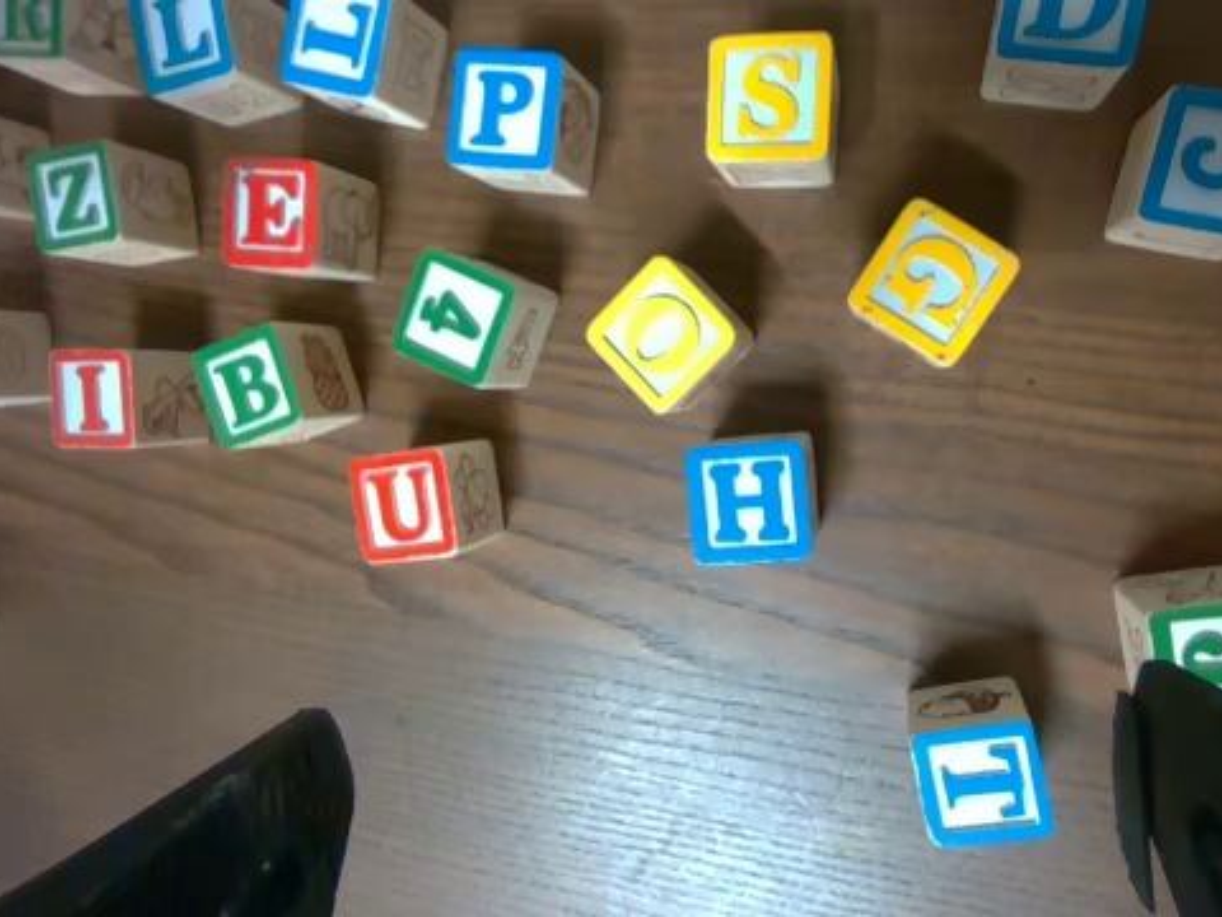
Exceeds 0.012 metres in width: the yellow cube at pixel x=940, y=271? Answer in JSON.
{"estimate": true}
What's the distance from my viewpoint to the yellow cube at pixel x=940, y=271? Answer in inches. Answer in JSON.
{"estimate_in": 7.7}
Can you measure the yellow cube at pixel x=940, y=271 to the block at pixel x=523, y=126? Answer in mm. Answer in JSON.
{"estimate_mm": 112}
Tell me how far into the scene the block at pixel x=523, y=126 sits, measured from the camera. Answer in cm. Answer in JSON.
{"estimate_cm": 21.2}
